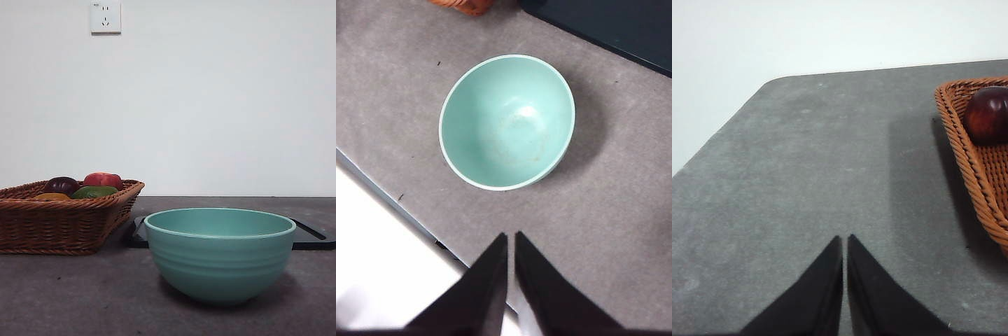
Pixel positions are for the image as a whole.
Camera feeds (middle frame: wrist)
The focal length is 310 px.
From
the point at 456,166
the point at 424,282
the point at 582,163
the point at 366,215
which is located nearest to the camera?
the point at 456,166

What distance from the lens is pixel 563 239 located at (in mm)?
282

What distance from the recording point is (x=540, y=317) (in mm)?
72

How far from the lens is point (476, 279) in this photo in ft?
0.282

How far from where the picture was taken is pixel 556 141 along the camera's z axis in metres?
0.288

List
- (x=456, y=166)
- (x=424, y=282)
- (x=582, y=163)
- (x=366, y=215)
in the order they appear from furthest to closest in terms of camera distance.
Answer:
(x=366, y=215) → (x=424, y=282) → (x=582, y=163) → (x=456, y=166)

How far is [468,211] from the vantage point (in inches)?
12.44

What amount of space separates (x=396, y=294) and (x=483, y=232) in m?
0.109

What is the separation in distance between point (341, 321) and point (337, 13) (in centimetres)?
39.1

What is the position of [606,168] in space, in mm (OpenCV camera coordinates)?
(93, 0, 284)

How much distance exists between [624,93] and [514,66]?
10.6cm

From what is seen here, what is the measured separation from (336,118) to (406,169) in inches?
5.00

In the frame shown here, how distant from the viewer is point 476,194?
31.8 centimetres

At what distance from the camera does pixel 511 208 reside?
0.304 meters

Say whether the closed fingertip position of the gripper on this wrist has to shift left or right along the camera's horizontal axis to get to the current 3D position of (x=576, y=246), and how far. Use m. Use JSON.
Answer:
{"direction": "right", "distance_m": 0.061}

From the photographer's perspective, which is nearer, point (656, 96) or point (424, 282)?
point (656, 96)

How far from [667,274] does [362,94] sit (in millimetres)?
376

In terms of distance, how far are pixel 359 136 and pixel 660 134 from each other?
32.5 cm

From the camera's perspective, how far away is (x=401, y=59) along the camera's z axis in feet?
1.260

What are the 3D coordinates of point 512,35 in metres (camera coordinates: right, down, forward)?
(0.009, -0.144, 0.345)

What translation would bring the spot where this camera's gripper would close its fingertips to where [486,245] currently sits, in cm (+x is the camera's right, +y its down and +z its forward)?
(-2.0, 4.5, 17.9)

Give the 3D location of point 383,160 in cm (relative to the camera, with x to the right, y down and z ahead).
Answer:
(-13.5, -0.8, 36.0)

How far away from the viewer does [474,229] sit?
31.0 cm

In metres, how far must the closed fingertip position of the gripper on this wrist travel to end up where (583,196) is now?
0.176

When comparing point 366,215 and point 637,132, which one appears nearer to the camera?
point 637,132

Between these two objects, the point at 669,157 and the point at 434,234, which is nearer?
the point at 669,157

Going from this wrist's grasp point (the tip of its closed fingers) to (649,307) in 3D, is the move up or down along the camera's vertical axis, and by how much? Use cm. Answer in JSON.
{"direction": "down", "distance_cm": 8.2}
